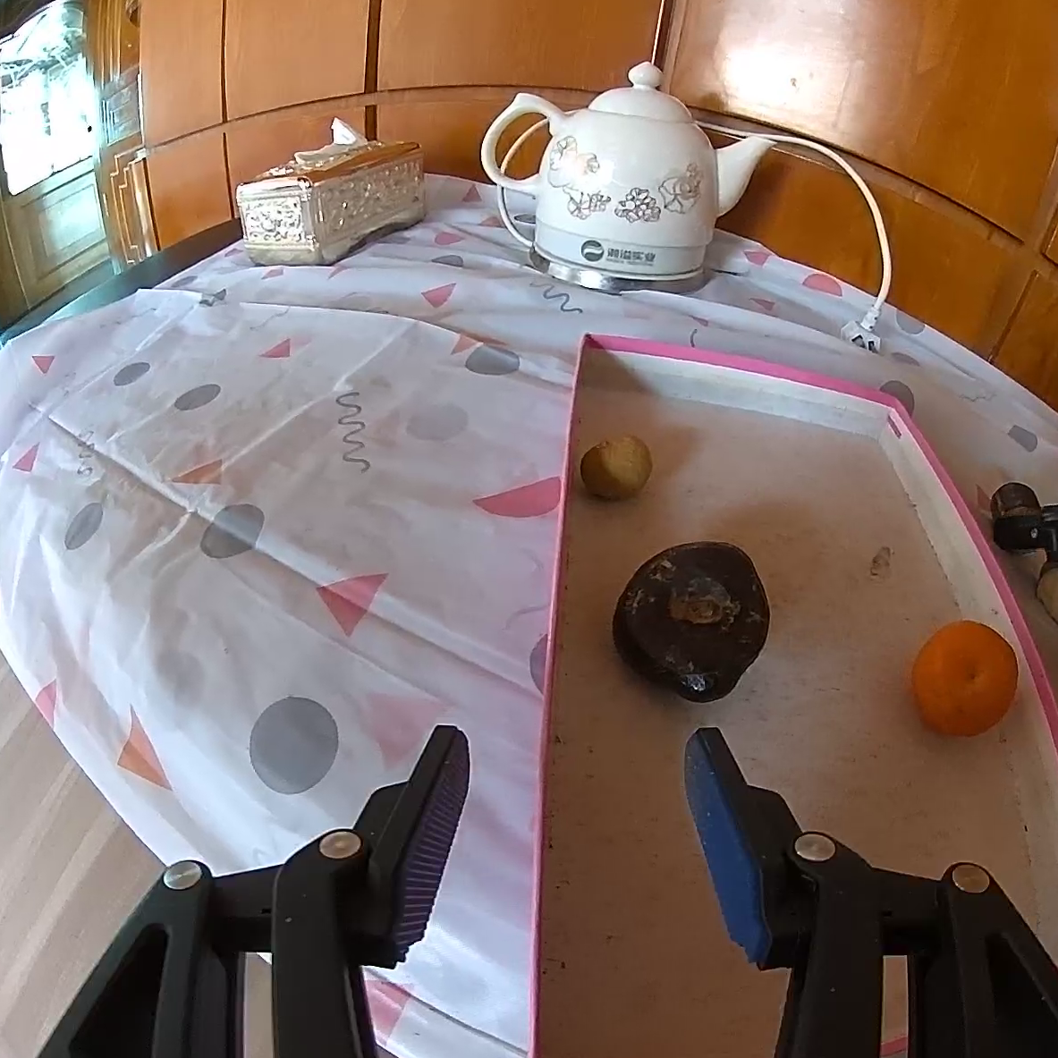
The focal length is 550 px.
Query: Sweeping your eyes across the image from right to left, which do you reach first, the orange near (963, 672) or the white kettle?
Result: the orange
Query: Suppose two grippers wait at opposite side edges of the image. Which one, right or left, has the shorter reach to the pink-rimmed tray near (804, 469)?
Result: right
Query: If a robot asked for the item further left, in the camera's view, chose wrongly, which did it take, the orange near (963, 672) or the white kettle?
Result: the orange
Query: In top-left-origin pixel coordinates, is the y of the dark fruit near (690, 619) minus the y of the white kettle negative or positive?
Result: positive
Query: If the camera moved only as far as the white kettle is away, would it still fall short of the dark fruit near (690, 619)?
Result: no
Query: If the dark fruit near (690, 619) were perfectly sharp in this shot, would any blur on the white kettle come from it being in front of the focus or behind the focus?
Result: behind the focus
